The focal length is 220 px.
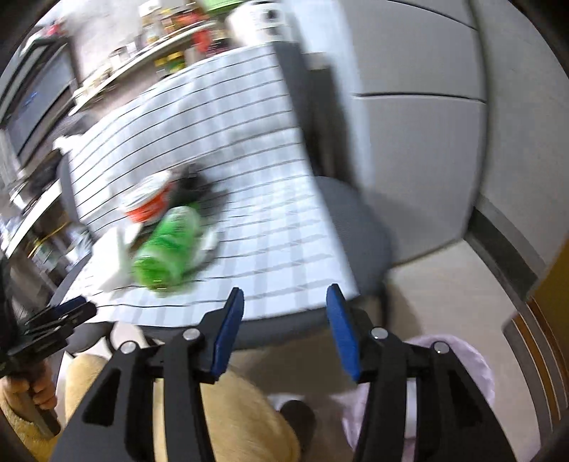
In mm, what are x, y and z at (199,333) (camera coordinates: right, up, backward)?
(-32, -36, -74)

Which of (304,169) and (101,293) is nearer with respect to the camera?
(101,293)

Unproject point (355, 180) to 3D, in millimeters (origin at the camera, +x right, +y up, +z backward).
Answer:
(211, 176, -607)

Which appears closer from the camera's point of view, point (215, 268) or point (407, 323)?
point (215, 268)

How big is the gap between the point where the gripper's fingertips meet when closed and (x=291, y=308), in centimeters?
10.0

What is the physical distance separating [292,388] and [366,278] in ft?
1.68

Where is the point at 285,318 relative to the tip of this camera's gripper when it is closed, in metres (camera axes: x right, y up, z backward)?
(0.000, -0.046, -0.090)

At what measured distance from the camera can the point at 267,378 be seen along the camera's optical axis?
22.91 inches

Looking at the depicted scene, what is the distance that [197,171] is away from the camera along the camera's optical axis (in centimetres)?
48.2

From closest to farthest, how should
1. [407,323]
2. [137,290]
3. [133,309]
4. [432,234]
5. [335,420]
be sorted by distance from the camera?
[133,309] < [137,290] < [335,420] < [407,323] < [432,234]

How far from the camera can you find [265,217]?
376 millimetres

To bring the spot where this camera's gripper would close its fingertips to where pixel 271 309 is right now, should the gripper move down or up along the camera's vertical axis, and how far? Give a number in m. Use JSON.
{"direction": "down", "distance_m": 0.038}

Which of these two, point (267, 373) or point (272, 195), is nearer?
point (272, 195)

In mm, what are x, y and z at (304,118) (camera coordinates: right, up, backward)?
(46, 270, -432)

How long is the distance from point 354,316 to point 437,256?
2.879ft

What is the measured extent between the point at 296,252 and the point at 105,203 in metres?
0.56

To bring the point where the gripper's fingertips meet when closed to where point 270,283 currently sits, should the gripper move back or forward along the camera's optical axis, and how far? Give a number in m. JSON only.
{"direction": "forward", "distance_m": 0.126}

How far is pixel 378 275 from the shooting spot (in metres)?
0.23

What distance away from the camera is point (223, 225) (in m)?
0.39

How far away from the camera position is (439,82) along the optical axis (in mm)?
348

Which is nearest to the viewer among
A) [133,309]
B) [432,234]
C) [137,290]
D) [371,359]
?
[371,359]

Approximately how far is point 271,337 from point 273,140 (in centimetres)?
39.9

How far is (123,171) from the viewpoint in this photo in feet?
1.42

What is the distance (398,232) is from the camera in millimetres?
655

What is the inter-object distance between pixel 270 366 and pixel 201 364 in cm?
65.4

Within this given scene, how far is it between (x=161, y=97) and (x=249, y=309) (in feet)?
1.68

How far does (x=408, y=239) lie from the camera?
2.245 feet
